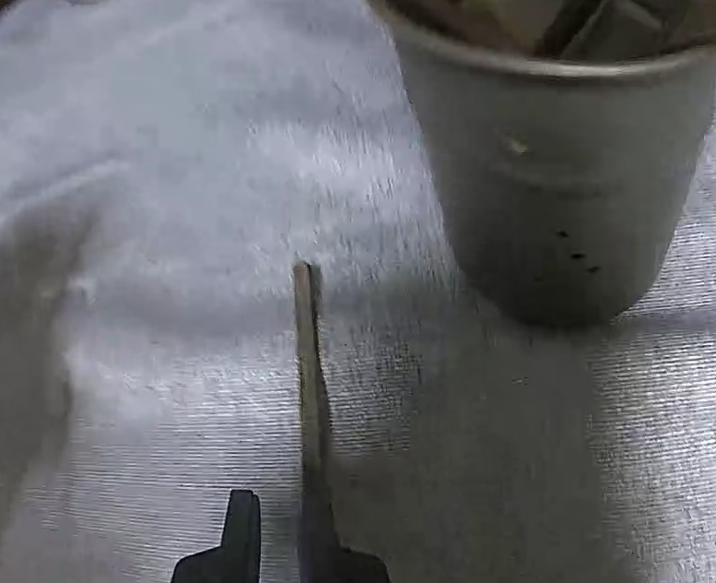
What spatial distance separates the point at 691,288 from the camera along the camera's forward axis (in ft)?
0.52

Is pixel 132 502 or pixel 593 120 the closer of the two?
pixel 593 120

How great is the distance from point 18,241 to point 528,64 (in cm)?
26.5

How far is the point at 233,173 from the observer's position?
231 mm

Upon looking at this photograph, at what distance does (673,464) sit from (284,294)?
13.7 centimetres

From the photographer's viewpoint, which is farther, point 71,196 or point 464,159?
point 71,196

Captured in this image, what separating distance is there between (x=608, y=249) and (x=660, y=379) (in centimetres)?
5.0

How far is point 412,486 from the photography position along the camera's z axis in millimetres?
153

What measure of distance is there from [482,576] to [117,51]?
35.2cm

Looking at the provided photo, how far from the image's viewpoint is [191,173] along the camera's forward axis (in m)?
0.24

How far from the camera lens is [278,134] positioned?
0.774ft

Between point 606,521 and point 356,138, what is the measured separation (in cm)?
16.4

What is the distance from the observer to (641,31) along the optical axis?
121 mm

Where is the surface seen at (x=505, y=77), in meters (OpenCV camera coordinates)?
(0.025, -0.036, 0.088)

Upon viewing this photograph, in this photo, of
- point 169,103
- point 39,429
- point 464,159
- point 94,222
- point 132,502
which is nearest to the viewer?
point 464,159

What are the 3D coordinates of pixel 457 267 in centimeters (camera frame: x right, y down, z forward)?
(3.2, -0.8, 18.3)

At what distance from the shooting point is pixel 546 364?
0.16m

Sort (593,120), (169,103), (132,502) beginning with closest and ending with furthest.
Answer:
(593,120)
(132,502)
(169,103)

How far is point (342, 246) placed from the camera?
0.650 feet

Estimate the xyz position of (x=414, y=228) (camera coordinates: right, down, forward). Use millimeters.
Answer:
(20, -22, 194)

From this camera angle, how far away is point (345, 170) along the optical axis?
21.6cm

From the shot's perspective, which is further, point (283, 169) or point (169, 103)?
point (169, 103)

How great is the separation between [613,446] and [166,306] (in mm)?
162
